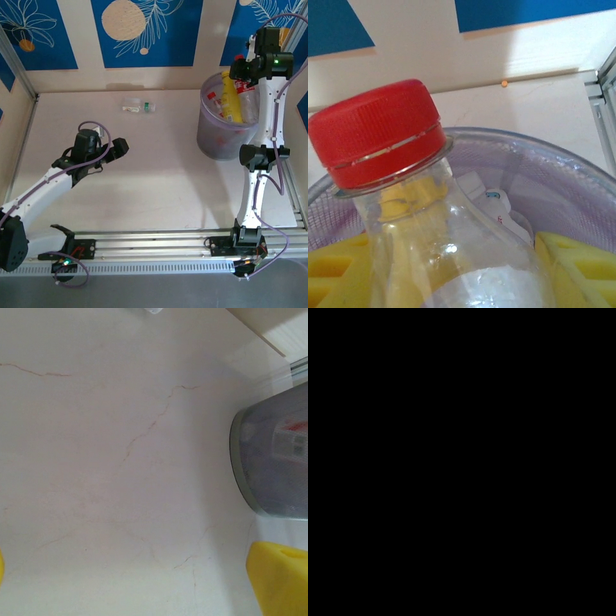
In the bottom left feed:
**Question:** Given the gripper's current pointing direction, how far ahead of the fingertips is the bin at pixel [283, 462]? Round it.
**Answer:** 26 cm

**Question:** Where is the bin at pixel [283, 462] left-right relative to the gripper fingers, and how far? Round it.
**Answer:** Right by 24 cm

